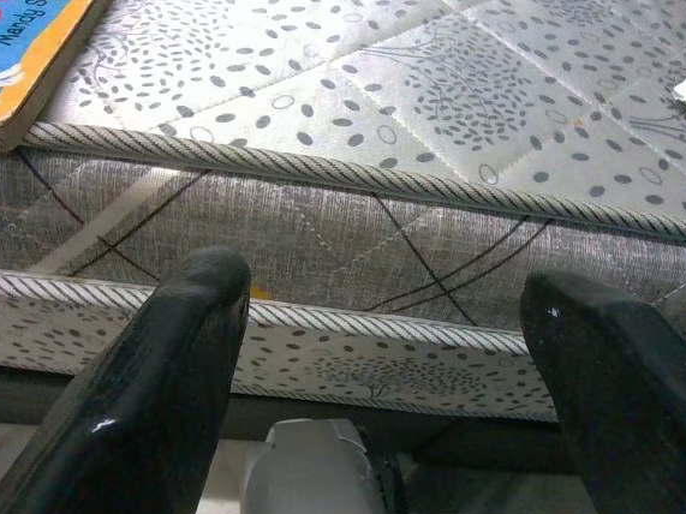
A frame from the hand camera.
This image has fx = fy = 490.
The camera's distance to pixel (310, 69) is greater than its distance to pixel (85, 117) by 0.035 m.
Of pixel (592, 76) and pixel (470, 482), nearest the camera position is pixel (592, 76).
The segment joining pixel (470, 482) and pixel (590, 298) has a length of 0.528 m.
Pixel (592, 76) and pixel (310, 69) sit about 0.158 m from each other.
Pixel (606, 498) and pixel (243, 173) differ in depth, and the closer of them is pixel (606, 498).
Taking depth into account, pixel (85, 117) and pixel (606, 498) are 0.216 m apart.
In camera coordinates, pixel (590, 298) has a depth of 0.078 m.
